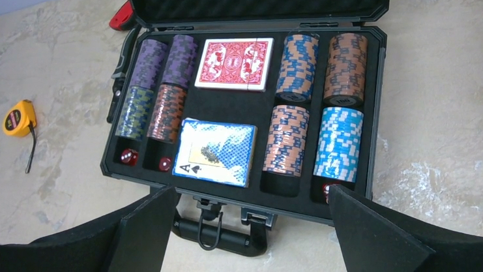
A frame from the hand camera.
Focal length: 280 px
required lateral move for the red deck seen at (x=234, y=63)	left
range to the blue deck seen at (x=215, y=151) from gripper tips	16.9 cm
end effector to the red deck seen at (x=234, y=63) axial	21.0 cm
